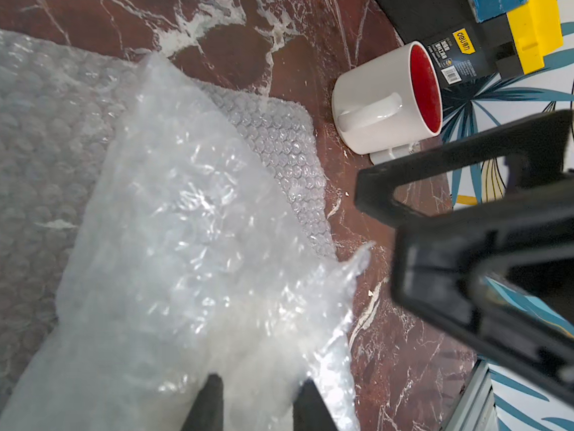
Q: Are the gripper fingertips closer than 0.6m to the mug near <386, 97>?
[A] No
[B] Yes
A: B
